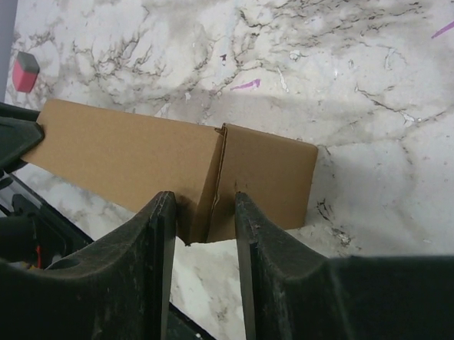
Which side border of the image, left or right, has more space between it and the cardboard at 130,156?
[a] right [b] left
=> a
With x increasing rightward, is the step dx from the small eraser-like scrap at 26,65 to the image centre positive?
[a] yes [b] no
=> a
